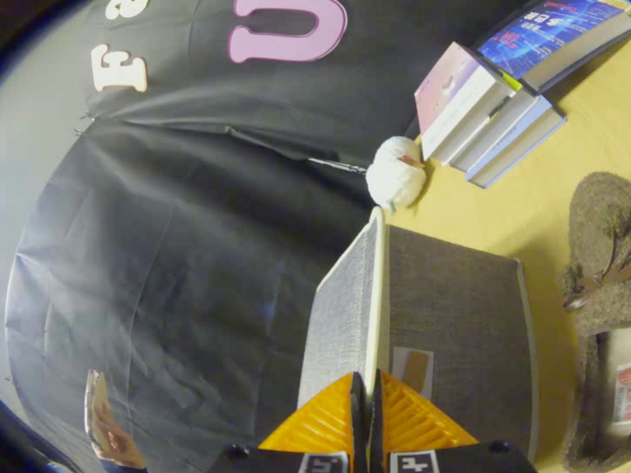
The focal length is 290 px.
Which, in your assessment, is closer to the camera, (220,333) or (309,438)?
(309,438)

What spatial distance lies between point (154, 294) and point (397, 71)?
0.93 meters

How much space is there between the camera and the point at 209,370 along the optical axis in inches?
23.91

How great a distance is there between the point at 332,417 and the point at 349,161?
91.7cm

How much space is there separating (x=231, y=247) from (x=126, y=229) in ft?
1.18

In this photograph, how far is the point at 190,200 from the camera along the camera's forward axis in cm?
78.4

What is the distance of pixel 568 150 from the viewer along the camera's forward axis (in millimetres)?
183

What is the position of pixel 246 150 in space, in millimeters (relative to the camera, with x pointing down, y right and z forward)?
(-315, -228, 866)

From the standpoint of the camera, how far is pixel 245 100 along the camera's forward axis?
80.2cm

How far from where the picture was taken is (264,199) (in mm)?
812

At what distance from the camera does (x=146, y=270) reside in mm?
692

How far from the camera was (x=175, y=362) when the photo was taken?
0.60 meters

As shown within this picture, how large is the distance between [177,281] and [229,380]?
0.32 metres

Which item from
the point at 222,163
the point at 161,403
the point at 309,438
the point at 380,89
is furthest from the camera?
the point at 222,163

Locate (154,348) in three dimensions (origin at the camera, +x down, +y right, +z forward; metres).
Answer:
(0.311, -0.439, 0.608)

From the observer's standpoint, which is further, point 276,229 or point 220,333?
point 276,229

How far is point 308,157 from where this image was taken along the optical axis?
879 millimetres

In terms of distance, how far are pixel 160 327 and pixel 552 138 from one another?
87.3cm

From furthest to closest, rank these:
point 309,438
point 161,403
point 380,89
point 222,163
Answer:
point 222,163
point 380,89
point 161,403
point 309,438

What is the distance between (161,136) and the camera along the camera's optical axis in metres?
0.86

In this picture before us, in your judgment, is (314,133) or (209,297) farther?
(314,133)

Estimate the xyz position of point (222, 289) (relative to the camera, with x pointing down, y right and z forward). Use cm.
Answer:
(14.8, -24.2, 69.9)

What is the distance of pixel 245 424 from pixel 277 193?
0.72 m
